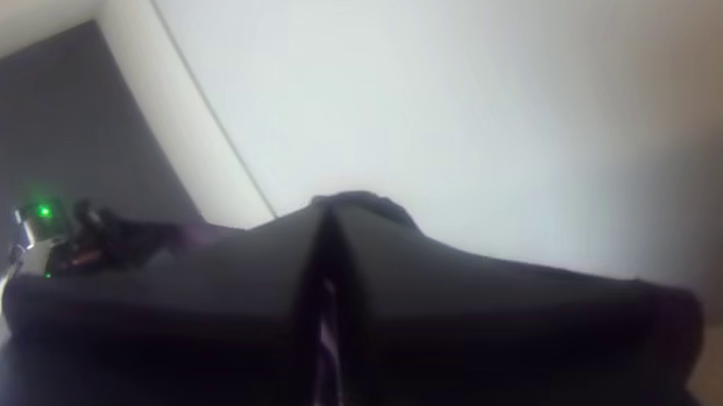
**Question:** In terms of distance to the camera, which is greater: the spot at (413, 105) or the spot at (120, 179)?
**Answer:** Probably the spot at (120, 179).

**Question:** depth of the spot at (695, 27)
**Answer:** The camera is 47.1 cm from the spot at (695, 27).

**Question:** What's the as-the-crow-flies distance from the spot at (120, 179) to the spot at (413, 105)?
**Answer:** I get 133.9 cm.

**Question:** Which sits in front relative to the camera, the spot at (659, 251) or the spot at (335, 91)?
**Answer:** That's the spot at (659, 251).

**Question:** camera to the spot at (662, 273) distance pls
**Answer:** Maybe 70.9 cm.

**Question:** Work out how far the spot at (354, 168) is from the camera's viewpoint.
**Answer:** About 107.2 cm from the camera.

